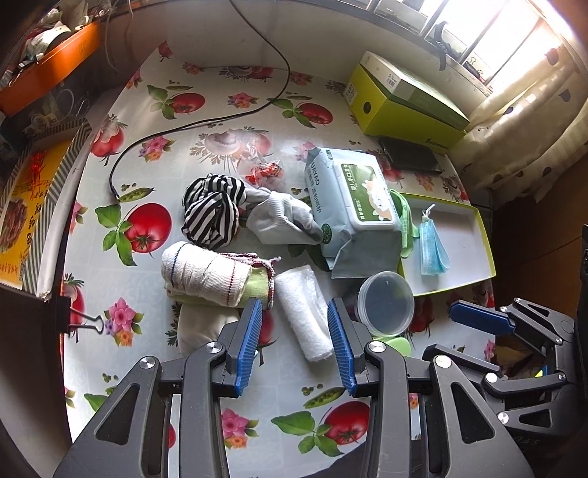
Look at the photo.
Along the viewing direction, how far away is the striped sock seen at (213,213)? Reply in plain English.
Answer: Seen from the camera, the striped sock seen at (213,213) lies at a depth of 0.216m.
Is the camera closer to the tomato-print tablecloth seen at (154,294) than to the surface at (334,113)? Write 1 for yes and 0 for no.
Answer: 1
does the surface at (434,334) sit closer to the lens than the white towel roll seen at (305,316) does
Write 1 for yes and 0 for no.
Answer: 0
